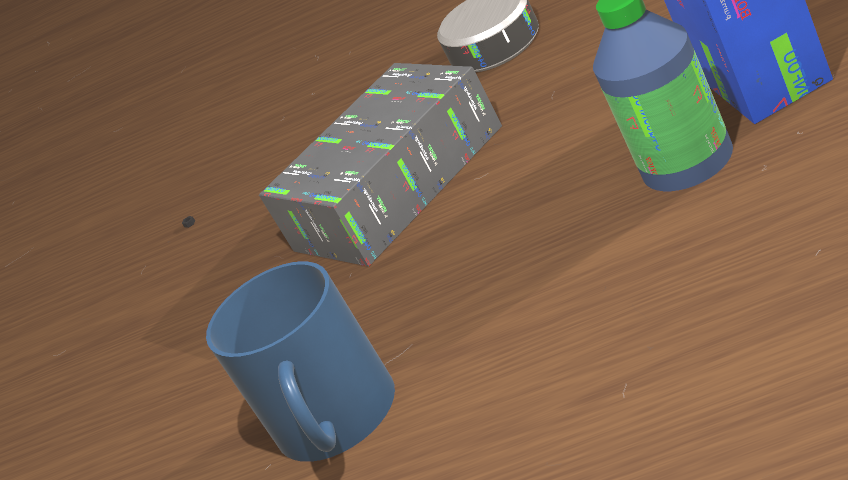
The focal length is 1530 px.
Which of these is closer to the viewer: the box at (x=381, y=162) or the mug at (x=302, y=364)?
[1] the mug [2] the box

1

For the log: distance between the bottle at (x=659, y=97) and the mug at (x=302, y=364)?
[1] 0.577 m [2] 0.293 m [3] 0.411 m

2

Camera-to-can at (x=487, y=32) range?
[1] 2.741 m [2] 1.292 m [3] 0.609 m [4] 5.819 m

2

